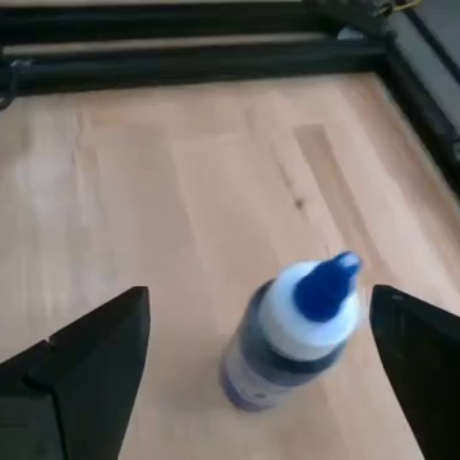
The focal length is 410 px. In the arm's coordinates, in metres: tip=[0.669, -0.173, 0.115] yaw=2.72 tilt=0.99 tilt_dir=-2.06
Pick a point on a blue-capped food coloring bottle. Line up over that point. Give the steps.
Blue-capped food coloring bottle: pixel (293, 331)
Going straight down, the gripper lands at: (245, 354)
Offset right in the image: about 0.010 m
Offset up in the image: about -0.002 m
Image right, in the arm's axes = (cos(yaw), sin(yaw)) = (cos(2.72), sin(2.72)) = (-0.912, 0.409)
Image up, in the arm's axes = (-sin(yaw), cos(yaw)) = (-0.409, -0.912)
Move = offset right * image right + offset up * image up = 0.010 * (-0.912, 0.409) + (-0.002) * (-0.409, -0.912) = (-0.008, 0.006) m
Goal = tip + move = (0.669, -0.173) + (-0.008, 0.006) = (0.661, -0.167) m
Distance to move = sqrt((-0.008)^2 + 0.006^2) = 0.010 m
Lined up already (within 0.02 m)? 0.010 < 0.02, so yes
